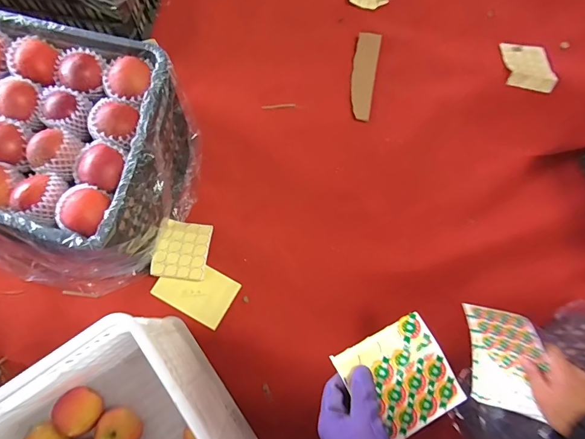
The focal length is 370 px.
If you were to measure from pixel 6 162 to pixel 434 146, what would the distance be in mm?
930

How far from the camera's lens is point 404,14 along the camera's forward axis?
105.4 centimetres

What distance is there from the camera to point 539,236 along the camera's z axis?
937 millimetres

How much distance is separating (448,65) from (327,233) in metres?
0.529

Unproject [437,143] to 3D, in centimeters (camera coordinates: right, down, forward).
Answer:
(36.5, -19.0, 97.1)

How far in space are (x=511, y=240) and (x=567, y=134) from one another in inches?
19.37

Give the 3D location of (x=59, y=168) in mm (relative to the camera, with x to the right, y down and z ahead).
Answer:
(-399, -87, 611)

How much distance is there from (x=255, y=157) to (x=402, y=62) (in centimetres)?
45.9

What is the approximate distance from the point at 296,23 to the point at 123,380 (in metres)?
1.031

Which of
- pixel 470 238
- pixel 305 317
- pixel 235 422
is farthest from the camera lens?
pixel 470 238

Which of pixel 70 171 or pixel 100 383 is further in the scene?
pixel 100 383

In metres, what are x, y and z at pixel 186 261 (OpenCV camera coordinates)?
(-0.237, 0.095, 0.797)

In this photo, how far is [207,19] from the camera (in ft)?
3.475

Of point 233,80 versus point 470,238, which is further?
point 233,80

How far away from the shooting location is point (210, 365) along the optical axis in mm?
783

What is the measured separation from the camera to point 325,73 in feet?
3.374

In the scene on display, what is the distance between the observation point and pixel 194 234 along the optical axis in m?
0.828

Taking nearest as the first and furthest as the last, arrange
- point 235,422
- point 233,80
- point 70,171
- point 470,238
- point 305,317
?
1. point 70,171
2. point 235,422
3. point 305,317
4. point 470,238
5. point 233,80

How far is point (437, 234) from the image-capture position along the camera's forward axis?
3.022 feet

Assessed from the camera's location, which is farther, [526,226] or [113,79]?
[526,226]

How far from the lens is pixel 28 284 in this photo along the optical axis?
78.5 centimetres

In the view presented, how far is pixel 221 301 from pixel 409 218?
49.5 cm

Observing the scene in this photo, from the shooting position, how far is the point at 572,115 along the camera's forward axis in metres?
1.180
